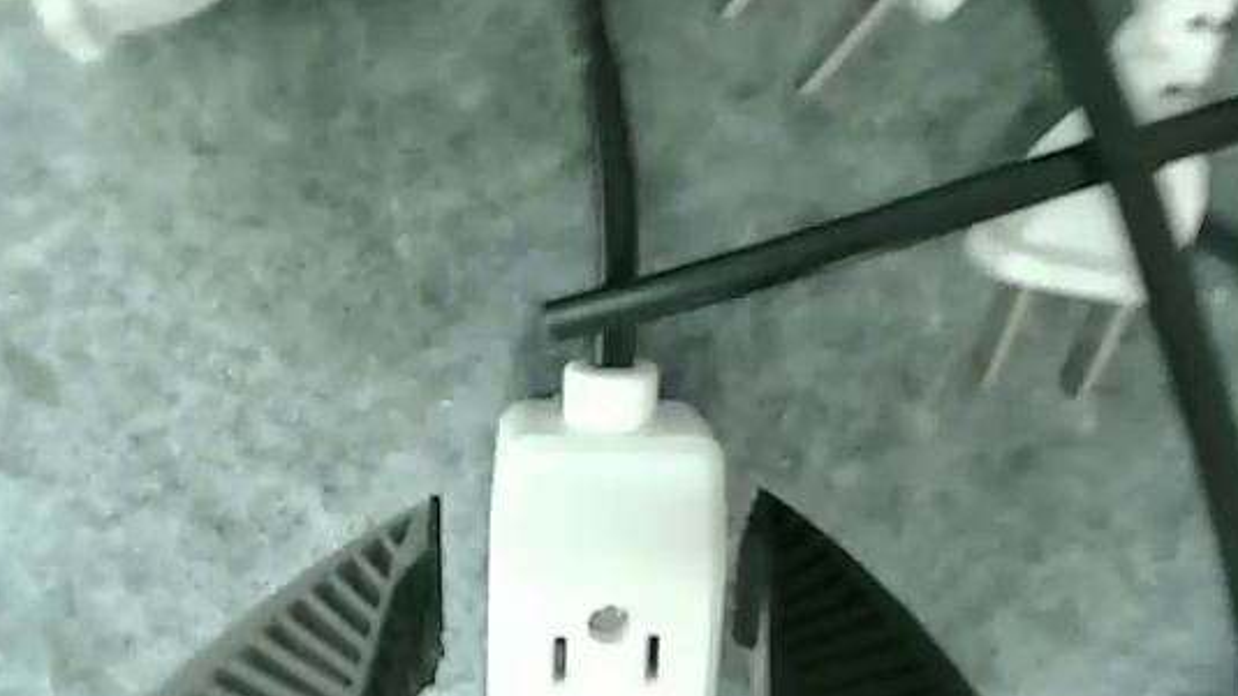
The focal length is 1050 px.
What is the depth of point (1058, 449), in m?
0.152
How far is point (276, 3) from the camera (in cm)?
11.3
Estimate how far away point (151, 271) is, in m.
0.128
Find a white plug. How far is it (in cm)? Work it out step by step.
Location: (607, 537)
Opposite edges: (489, 573), (725, 573)
Size in pixels = 725 - 489 = 236 px
True size: about 2.9 cm
Distance = focal length * true size / size in pixels = 1050 * 2.9 / 236 = 12.9 cm
